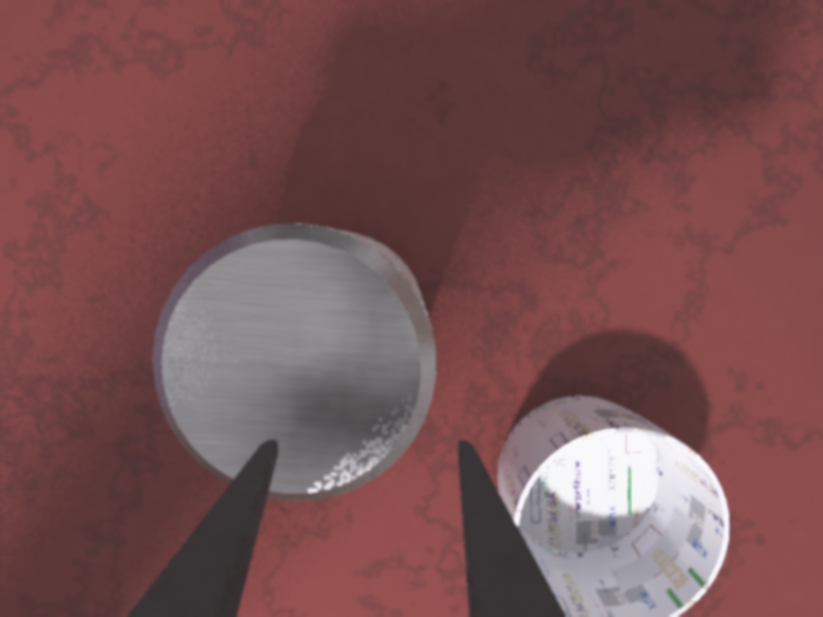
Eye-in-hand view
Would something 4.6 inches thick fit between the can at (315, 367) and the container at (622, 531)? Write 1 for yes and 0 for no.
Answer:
0
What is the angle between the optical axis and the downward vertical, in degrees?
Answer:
6 degrees
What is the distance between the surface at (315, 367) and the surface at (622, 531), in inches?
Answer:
7.5 inches
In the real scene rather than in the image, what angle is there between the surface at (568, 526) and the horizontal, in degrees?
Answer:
0 degrees
